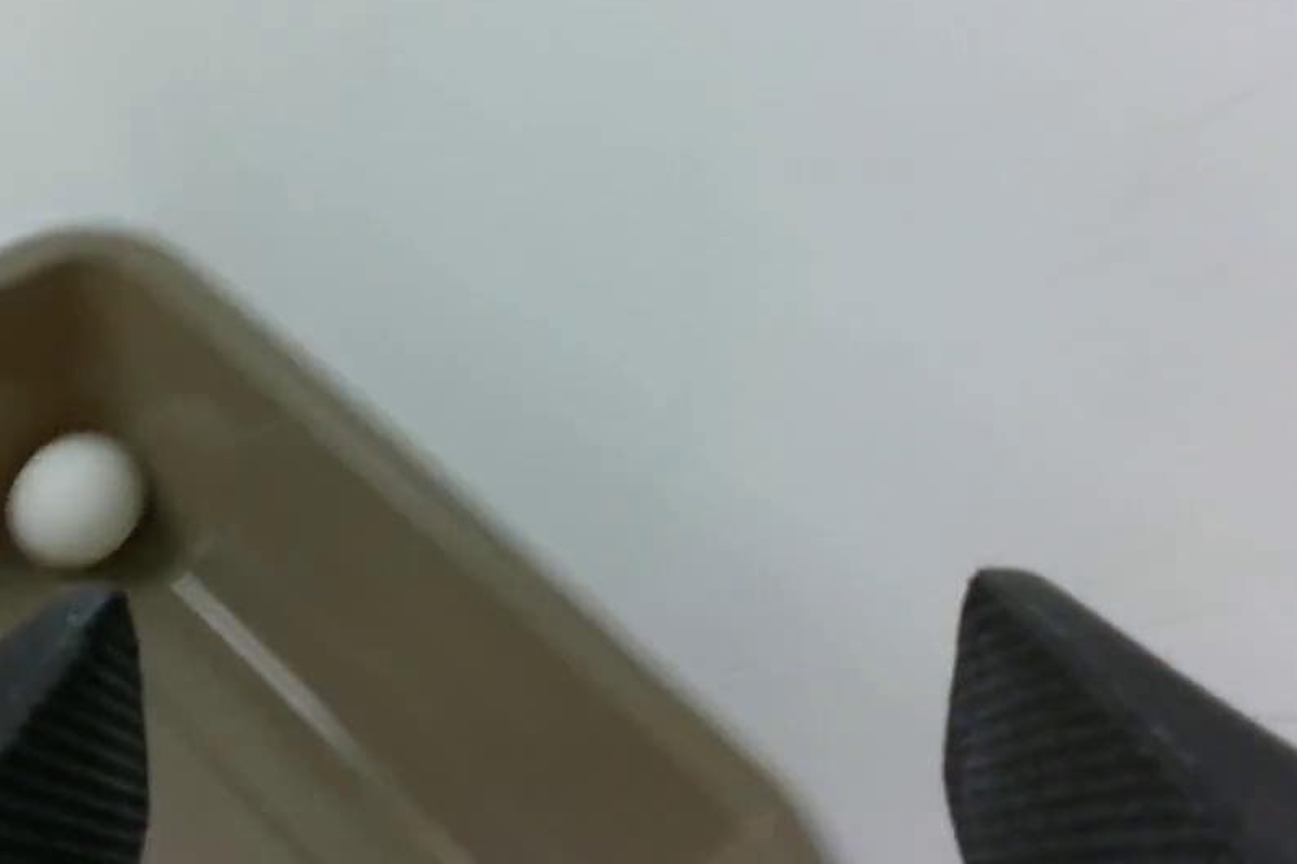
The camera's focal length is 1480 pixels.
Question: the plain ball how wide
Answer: roughly 47 mm

